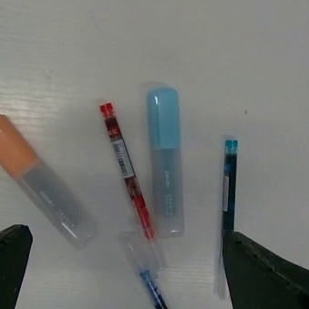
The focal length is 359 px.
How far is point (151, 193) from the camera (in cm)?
29.2
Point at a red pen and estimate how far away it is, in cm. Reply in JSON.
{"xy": [127, 168], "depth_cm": 27.6}
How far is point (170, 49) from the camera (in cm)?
27.3
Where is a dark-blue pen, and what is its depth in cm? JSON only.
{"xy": [229, 184], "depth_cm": 30.0}
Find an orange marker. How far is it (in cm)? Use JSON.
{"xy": [30, 178], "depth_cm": 26.6}
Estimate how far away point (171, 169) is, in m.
0.280
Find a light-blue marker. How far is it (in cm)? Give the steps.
Position in the image: (165, 157)
Opposite edges: (161, 86), (168, 235)
Apparent size = √((168 - 161)² + (235 - 86)²) = 149 px
True size ≈ 11.9 cm
Depth = focal length · true size / apparent size = 359 · 11.9 / 149 = 28.7 cm
